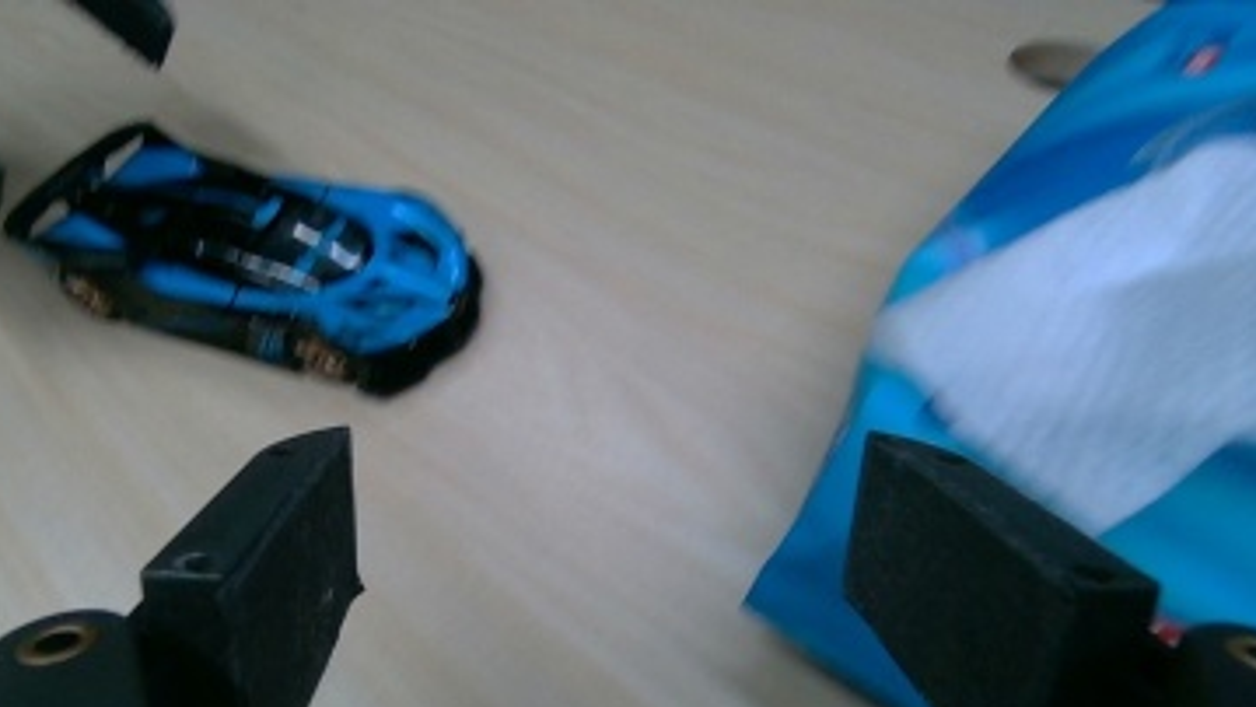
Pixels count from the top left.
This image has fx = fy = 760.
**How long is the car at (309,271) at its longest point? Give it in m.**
0.155 m

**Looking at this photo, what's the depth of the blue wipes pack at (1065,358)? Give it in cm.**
13.6 cm

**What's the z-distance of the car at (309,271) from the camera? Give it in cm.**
23.0 cm

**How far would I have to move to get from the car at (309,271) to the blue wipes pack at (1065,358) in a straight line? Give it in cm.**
19.1 cm

